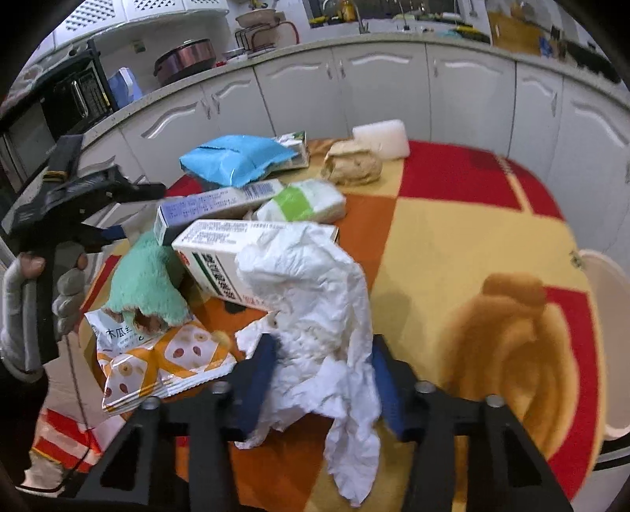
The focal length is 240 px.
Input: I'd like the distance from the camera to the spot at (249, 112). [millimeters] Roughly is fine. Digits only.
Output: 1040
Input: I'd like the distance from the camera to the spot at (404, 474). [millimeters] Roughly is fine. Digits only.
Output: 81
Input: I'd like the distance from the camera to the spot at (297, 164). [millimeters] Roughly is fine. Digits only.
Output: 260
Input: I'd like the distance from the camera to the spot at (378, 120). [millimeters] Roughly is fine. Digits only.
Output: 1069
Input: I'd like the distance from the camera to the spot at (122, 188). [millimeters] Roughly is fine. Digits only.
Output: 148
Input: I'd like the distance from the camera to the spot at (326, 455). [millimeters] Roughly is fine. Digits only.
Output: 89
